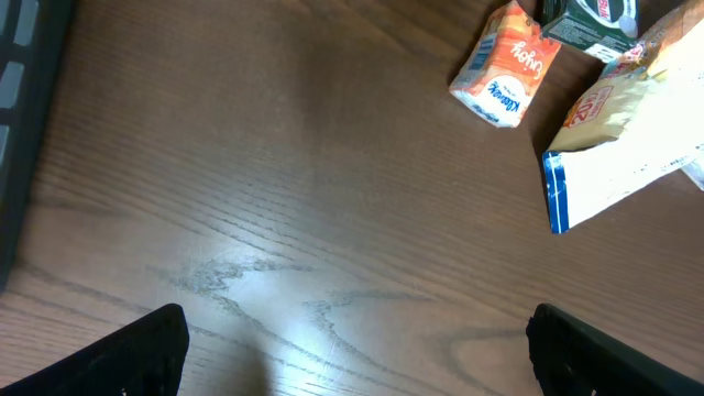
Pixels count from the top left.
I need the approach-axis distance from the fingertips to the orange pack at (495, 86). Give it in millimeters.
186
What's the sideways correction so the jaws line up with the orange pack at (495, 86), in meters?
0.098 to the right
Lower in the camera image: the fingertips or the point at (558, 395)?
the point at (558, 395)
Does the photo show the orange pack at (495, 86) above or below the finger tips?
above
